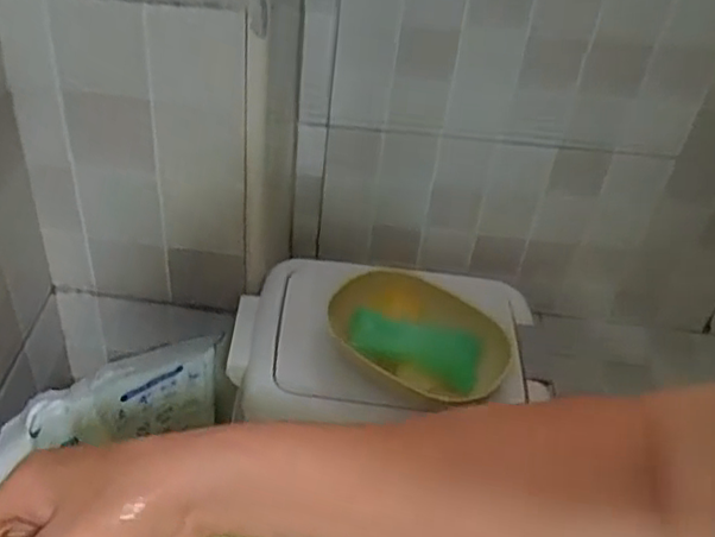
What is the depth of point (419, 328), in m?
0.606
